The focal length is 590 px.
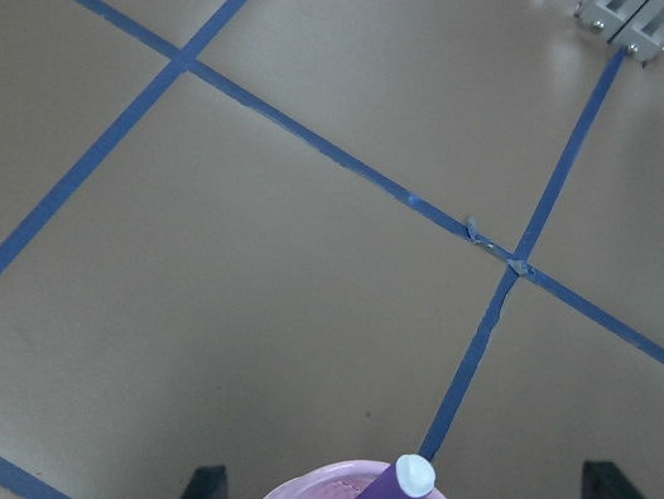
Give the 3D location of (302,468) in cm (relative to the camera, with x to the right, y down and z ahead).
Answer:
(-1.5, 11.3, 30.0)

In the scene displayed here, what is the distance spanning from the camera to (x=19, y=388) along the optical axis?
11.37 inches

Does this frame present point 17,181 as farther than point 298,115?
No

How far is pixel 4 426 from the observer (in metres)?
0.282

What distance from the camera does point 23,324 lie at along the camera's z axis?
11.79 inches

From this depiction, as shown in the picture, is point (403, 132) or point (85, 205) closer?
point (85, 205)

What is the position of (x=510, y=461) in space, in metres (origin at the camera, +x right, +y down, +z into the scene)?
(0.100, 0.119, 0.323)

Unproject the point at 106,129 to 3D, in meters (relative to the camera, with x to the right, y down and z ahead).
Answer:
(-0.130, -0.069, 0.346)

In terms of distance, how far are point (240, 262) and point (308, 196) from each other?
5.9cm

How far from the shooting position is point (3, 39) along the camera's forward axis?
1.160 ft

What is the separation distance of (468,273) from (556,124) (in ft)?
0.459

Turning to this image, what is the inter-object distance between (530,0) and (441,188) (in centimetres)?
19.0

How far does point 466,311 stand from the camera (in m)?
0.350

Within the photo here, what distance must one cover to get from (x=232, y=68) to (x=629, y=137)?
0.287 m

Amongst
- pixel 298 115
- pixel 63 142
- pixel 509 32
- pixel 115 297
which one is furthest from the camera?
pixel 509 32

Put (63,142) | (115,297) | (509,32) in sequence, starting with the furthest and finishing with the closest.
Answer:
(509,32)
(63,142)
(115,297)

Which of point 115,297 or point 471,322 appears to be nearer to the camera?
point 115,297

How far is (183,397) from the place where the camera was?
0.990 ft

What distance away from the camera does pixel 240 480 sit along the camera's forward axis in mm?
293

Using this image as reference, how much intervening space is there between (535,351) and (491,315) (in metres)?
0.035

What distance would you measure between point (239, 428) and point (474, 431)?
5.13 inches

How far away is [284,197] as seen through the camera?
353 millimetres

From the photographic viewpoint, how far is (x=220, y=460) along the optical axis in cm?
29.4
